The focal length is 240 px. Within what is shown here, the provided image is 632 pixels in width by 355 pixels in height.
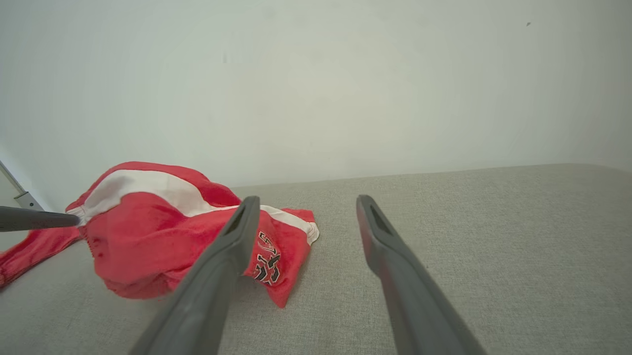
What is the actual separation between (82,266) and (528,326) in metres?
0.547

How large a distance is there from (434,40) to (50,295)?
0.715m

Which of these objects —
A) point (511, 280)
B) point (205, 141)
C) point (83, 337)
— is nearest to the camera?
point (511, 280)

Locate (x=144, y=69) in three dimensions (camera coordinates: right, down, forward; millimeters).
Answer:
(-393, -288, 540)

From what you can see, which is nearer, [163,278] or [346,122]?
[163,278]

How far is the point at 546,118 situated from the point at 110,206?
26.84 inches

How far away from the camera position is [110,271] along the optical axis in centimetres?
19.5

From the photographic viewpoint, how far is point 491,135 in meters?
0.476

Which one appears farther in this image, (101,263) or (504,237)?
(504,237)

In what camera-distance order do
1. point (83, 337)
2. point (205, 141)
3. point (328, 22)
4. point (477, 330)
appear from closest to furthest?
point (477, 330) < point (83, 337) < point (328, 22) < point (205, 141)

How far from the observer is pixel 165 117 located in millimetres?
589

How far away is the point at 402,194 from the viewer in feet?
1.149

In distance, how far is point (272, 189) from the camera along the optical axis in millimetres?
455

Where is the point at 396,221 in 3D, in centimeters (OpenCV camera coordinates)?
(10.0, 3.2, 30.0)

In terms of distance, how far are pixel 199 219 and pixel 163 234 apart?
0.033 metres

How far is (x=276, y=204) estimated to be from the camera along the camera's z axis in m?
0.388

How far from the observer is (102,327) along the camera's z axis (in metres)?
0.248

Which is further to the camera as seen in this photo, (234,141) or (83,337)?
(234,141)

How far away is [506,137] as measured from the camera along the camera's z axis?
47.2cm

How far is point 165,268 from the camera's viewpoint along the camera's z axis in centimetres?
18.9

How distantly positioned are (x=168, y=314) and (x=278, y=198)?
0.354 m

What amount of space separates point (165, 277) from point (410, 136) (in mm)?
488

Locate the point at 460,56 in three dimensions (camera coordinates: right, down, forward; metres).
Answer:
(0.258, -0.247, 0.421)
